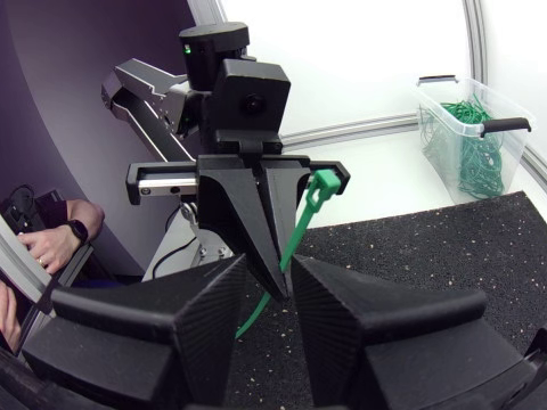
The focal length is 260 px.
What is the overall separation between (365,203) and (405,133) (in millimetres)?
321

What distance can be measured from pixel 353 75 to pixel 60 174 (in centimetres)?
148.1

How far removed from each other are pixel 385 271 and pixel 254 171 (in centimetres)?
27.7

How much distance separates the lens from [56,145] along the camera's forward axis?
95.0 cm

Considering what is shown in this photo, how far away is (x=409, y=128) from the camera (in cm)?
65.6

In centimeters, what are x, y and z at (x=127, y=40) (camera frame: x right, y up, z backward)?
(-101.8, 112.5, -131.1)

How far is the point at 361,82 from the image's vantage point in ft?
2.090

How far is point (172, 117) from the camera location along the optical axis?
249mm

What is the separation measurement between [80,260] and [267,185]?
0.649 m

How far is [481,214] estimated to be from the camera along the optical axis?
351mm

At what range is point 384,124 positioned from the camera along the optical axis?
0.668 metres

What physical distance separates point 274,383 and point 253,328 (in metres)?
0.092

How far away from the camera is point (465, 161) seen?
1.127 feet

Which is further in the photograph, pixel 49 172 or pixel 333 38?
pixel 49 172

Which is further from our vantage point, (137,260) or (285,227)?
(137,260)

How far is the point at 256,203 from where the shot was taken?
0.466 ft

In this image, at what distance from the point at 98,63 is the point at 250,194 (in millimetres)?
1665

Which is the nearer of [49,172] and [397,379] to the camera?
[397,379]

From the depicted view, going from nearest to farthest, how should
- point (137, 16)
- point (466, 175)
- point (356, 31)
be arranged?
point (466, 175) → point (356, 31) → point (137, 16)

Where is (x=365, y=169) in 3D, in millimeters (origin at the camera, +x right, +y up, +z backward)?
(216, 83, -580)

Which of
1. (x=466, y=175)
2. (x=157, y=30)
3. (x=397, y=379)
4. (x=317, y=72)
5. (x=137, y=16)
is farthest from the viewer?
(x=157, y=30)

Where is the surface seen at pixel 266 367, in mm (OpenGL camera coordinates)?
(-9, -212, -291)

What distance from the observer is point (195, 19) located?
1.759 feet
